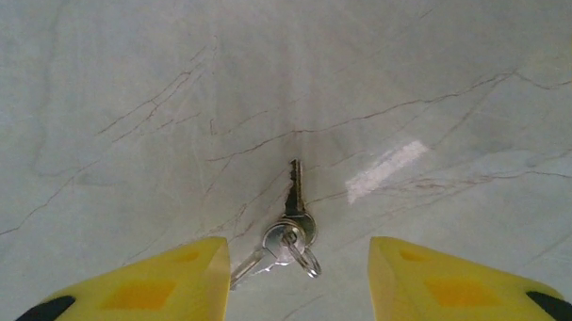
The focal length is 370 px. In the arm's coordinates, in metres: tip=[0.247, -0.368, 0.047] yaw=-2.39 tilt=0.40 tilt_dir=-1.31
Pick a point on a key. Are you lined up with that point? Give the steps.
Key: at (295, 204)
Going straight down, the gripper lands at: (282, 217)
Error right in the picture: about 0.004 m
Error up in the picture: about 0.004 m
Picture right, in the arm's axes = (cos(yaw), sin(yaw)) = (cos(-2.39), sin(-2.39)) = (-0.731, -0.683)
Picture up, in the arm's axes = (-sin(yaw), cos(yaw)) = (0.683, -0.731)
Move = error right * picture right + error up * picture up = 0.004 * (-0.731, -0.683) + 0.004 * (0.683, -0.731) = (0.000, -0.006) m
Goal = tip + move = (0.247, -0.368) + (0.000, -0.006) = (0.247, -0.374) m
Length of the move = sqrt(0.000^2 + (-0.006)^2) = 0.006 m
Lined up (within 0.02 m)? 0.006 < 0.02, so yes
